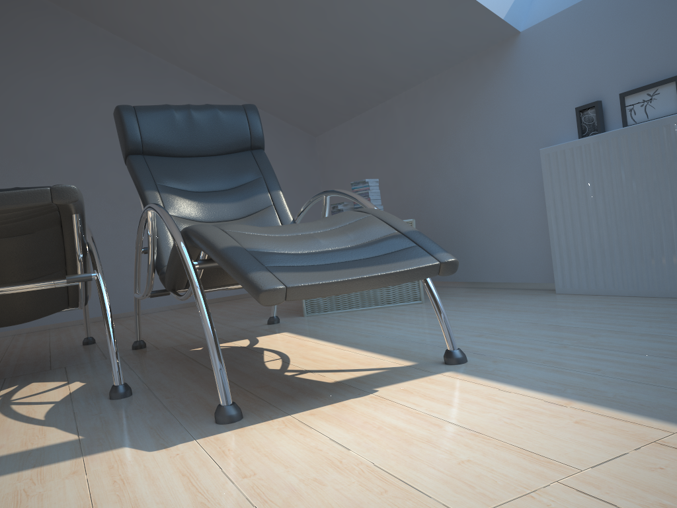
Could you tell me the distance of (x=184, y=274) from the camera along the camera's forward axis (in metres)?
2.25

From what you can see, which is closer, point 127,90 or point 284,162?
point 127,90

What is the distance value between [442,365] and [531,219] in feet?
6.15

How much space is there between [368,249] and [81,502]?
39.2 inches

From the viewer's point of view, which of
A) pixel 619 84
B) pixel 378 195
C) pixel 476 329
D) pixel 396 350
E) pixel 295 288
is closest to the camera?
pixel 295 288

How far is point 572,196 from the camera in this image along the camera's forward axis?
9.97 ft

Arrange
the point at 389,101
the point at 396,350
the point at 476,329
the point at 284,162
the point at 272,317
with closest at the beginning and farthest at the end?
the point at 396,350 → the point at 476,329 → the point at 272,317 → the point at 389,101 → the point at 284,162

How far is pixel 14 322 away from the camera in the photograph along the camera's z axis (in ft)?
8.03

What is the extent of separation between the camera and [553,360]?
5.82ft

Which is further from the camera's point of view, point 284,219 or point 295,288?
point 284,219

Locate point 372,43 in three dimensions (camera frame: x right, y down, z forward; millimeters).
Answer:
(231, -1430, 3983)

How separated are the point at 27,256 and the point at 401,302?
2076mm

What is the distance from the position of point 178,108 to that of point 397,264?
185 cm

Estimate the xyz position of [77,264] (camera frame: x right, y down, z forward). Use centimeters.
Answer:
(-99, 4, 221)

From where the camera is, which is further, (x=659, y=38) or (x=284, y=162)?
(x=284, y=162)

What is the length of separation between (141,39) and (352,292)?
435 cm

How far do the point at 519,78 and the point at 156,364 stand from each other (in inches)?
100

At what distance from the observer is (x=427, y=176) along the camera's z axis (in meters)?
4.35

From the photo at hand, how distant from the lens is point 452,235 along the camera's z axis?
417cm

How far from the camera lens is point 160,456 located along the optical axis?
53.1 inches

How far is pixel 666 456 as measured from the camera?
1021mm

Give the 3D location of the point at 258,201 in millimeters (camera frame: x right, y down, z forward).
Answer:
(-395, -259, 2884)

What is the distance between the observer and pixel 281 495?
41.6 inches
